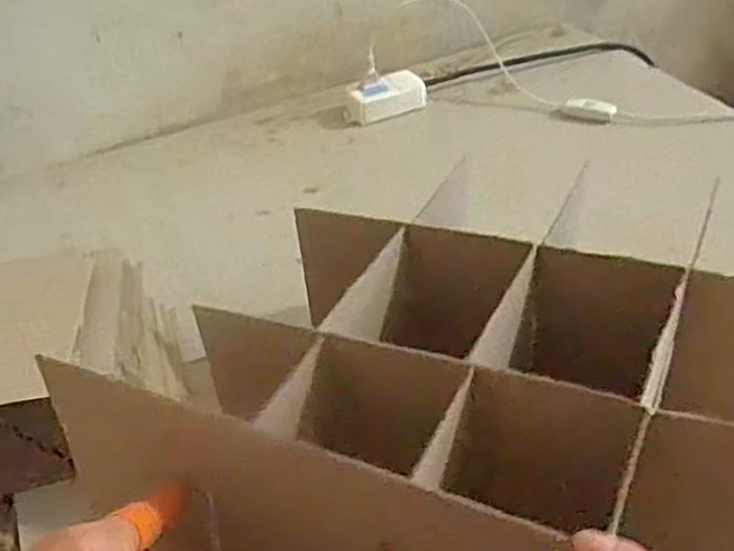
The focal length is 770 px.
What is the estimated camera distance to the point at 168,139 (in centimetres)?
90.4

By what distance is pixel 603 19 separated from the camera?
1087 mm

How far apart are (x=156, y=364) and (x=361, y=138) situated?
406 mm

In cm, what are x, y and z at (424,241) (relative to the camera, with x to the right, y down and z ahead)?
(3.9, -2.3, 51.7)

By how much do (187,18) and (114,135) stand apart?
0.159 m

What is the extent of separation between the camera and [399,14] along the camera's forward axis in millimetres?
949

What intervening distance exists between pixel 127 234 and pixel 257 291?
15.8cm

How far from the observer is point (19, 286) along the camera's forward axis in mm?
527

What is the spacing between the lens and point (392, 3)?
3.086 ft

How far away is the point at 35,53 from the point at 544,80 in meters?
0.576

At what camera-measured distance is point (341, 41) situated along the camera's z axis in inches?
37.24

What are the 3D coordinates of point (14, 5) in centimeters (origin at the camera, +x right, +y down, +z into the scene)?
(-35.8, -27.4, 77.6)

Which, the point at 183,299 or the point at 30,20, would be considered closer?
the point at 183,299

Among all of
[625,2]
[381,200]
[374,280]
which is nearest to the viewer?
[374,280]

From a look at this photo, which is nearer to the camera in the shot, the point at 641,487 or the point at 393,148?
the point at 641,487

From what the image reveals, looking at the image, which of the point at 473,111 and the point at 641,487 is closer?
the point at 641,487

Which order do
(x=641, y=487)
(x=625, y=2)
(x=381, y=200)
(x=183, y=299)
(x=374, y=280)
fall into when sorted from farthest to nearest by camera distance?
1. (x=625, y=2)
2. (x=381, y=200)
3. (x=183, y=299)
4. (x=374, y=280)
5. (x=641, y=487)

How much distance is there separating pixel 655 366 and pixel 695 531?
0.334 feet

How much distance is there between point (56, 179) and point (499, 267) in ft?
1.849

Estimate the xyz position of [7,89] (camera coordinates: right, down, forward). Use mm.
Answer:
(-382, -198, 813)

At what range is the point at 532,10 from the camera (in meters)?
1.030

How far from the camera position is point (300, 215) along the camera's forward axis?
55.6 centimetres

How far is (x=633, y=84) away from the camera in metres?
0.894
